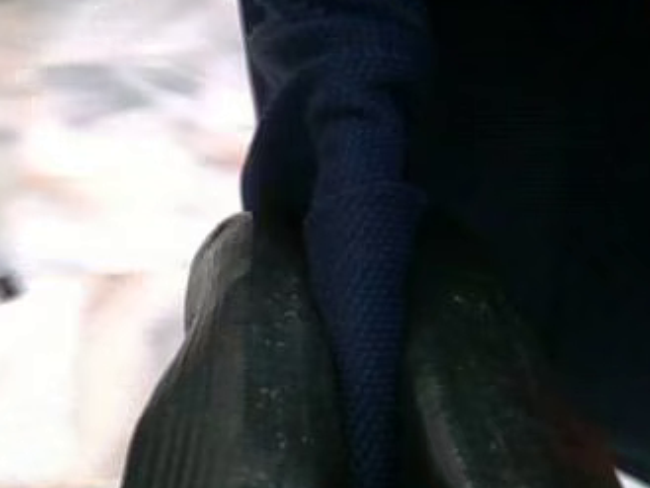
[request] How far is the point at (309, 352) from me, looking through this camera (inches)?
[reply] About 2.4 inches from the camera.
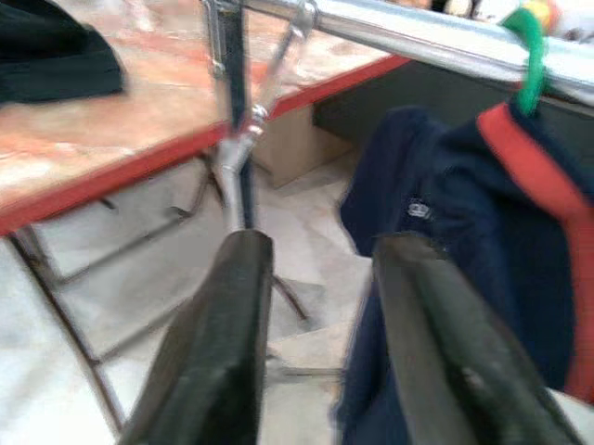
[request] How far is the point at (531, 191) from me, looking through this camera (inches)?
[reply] About 5.2 inches from the camera.
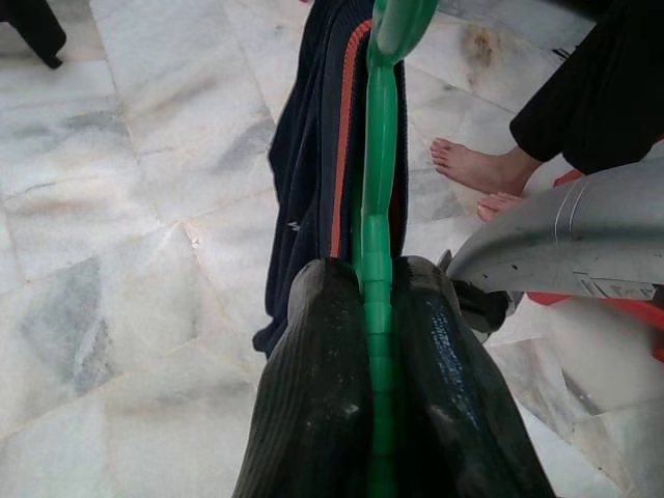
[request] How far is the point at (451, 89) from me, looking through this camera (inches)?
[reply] About 43.3 inches from the camera.
